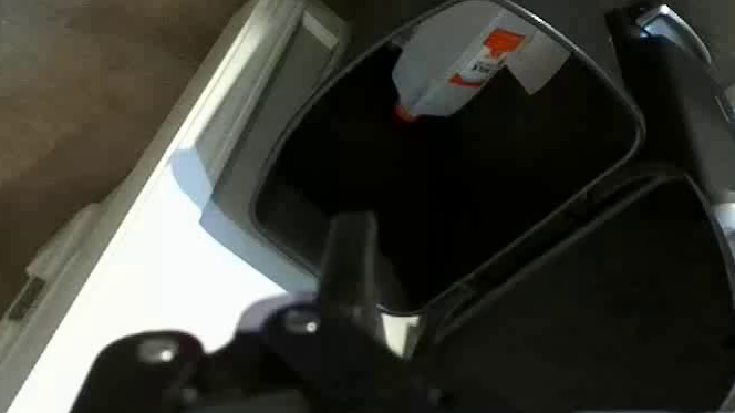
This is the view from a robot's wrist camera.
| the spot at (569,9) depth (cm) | 74.1 |
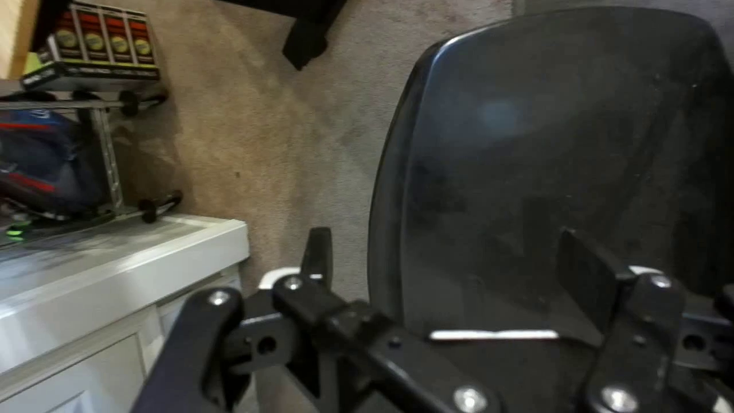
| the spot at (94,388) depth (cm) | 98.5 |
